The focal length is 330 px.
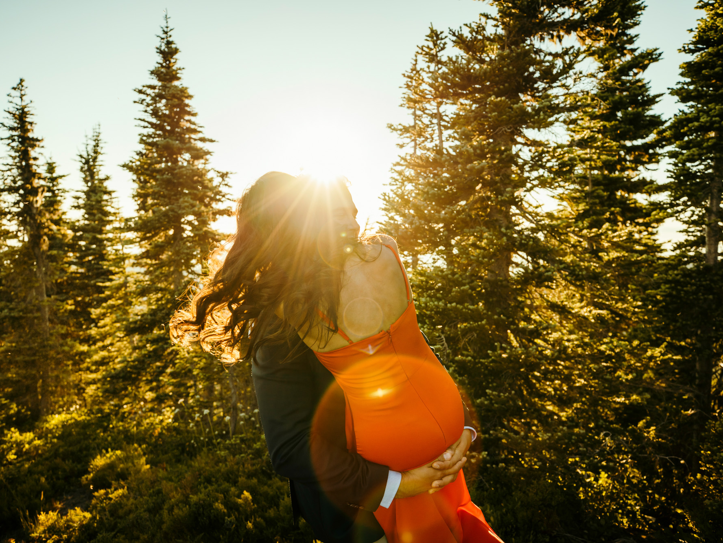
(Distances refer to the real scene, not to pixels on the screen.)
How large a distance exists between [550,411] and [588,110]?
24.3 feet

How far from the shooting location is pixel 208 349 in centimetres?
208

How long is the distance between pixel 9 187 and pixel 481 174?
23.2 meters

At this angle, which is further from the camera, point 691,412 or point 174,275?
point 174,275

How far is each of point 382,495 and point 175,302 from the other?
36.1 ft

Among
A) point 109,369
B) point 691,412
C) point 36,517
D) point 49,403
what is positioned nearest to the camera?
point 36,517

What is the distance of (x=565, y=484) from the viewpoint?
6.74m

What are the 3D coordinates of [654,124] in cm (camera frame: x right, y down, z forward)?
(1168, -585, 1358)

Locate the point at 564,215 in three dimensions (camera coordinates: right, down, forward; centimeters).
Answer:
(768, -213, 1285)

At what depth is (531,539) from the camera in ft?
17.2

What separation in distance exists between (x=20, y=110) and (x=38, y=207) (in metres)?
5.16

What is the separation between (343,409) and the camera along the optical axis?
176cm

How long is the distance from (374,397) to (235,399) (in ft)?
34.0

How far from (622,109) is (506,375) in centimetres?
1296

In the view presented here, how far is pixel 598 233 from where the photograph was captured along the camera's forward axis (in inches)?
338

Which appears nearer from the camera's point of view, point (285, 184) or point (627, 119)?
point (285, 184)

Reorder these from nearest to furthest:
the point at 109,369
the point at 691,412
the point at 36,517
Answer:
the point at 36,517
the point at 691,412
the point at 109,369

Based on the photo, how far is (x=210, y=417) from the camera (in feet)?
41.0

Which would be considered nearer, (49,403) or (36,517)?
(36,517)

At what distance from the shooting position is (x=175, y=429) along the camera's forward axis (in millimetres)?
12032

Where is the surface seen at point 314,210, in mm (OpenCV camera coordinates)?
(-235, -298, 1638)

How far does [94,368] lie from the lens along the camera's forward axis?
53.8 feet

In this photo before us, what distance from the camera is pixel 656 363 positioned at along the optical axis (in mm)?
10298
